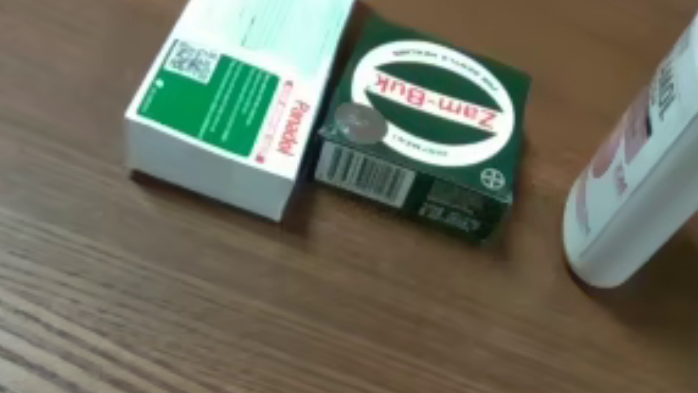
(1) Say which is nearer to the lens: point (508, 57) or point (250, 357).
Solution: Point (250, 357).
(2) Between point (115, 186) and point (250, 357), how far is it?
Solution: 6.9 cm.
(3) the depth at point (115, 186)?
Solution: 24.8 cm.
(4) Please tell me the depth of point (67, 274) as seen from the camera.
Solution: 22.7 cm.
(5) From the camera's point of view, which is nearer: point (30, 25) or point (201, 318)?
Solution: Point (201, 318).
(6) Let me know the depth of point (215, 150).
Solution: 23.4 cm.
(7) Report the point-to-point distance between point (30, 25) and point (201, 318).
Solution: 12.2 cm.
